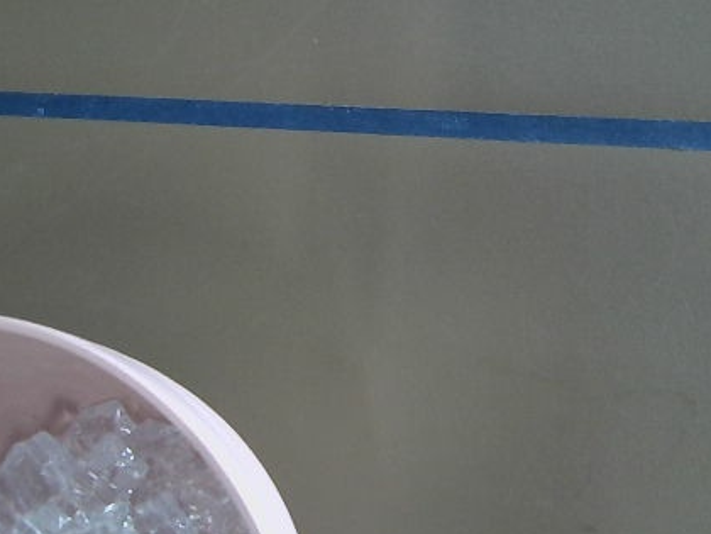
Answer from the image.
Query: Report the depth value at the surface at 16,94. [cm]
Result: 32.8 centimetres.
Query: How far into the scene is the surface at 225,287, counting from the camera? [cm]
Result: 30.3 centimetres.
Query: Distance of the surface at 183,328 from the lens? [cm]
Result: 30.5 centimetres.
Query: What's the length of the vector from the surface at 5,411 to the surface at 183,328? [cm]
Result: 6.8 centimetres.
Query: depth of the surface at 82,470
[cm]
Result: 26.6 centimetres.
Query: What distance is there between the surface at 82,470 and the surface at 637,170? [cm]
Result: 21.6 centimetres.
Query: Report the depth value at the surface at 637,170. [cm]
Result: 27.2 centimetres.
